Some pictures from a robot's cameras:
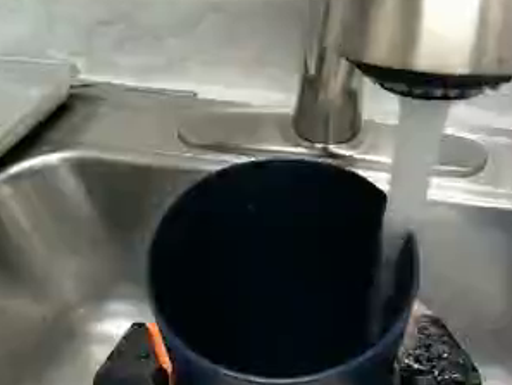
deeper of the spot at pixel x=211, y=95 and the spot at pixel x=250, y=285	The spot at pixel x=211, y=95.
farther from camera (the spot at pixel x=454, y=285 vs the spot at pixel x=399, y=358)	The spot at pixel x=454, y=285.
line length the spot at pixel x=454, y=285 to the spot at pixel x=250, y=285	0.257 metres.
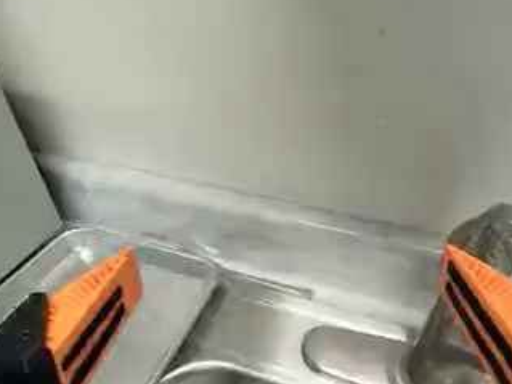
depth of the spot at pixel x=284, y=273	0.483 metres.
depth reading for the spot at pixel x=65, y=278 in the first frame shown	0.410 metres.
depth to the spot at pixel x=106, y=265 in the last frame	0.166 metres.
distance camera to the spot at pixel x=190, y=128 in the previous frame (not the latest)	0.382 metres.
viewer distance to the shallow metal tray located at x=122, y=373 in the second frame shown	0.405 metres.
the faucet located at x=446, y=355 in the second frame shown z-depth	0.304 metres.
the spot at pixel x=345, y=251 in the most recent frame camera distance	0.434 metres.
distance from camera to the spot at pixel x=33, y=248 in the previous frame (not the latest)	0.378 metres.
